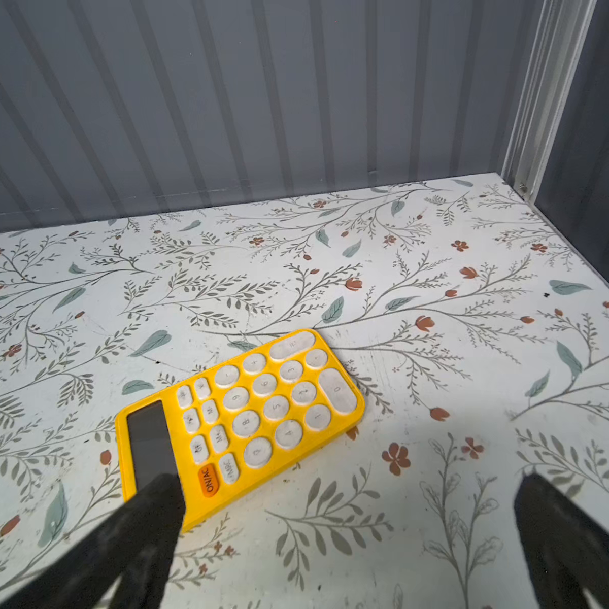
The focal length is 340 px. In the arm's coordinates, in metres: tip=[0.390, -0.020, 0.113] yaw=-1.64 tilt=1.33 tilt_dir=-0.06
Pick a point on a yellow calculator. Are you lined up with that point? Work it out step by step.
Yellow calculator: pixel (233, 424)
Spot straight below the gripper: (356, 587)
Offset right in the image: about -0.072 m
Offset up in the image: about 0.073 m
Image right, in the arm's axes = (cos(yaw), sin(yaw)) = (cos(-1.64), sin(-1.64)) = (-0.069, -0.998)
Image up, in the arm's axes = (-sin(yaw), cos(yaw)) = (0.998, -0.069)
Move = offset right * image right + offset up * image up = -0.072 * (-0.069, -0.998) + 0.073 * (0.998, -0.069) = (0.078, 0.067) m
Target = tip + move = (0.390, -0.020) + (0.078, 0.067) = (0.468, 0.047) m
Distance to move = sqrt(0.078^2 + 0.067^2) = 0.103 m
Lined up (within 0.02 m)? 0.103 >= 0.02, so no
